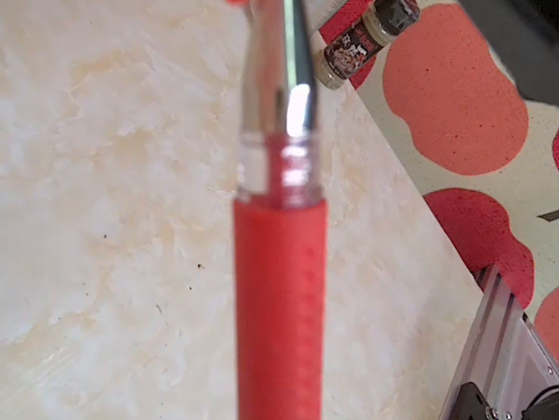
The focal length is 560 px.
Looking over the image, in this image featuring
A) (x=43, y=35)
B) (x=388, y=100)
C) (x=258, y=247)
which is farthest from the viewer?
(x=388, y=100)

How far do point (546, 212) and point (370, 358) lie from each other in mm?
327

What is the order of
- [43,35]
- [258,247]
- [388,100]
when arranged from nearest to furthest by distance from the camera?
[258,247]
[43,35]
[388,100]

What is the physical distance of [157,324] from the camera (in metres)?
0.318

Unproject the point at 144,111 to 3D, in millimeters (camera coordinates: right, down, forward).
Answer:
(-91, -60, 387)

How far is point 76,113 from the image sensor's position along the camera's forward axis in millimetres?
347

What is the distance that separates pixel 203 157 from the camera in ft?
1.340

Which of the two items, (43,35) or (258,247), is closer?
(258,247)

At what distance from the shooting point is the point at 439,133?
0.670 m

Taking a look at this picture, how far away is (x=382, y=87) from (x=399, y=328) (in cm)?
30.0

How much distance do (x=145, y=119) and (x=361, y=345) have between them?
9.02 inches

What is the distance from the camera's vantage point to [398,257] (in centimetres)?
54.3

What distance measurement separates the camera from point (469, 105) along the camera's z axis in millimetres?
645

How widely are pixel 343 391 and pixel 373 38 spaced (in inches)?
12.33

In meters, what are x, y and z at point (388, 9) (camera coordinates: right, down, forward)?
(0.099, -0.168, 0.531)

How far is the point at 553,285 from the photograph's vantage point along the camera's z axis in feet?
2.211

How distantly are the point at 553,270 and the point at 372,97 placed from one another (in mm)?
290

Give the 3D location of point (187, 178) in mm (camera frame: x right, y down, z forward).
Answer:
(-63, -19, 387)

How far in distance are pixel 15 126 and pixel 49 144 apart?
0.77 inches

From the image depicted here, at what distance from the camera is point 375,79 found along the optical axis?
0.682 metres

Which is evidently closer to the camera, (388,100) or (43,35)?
(43,35)

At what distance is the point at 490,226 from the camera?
26.89 inches
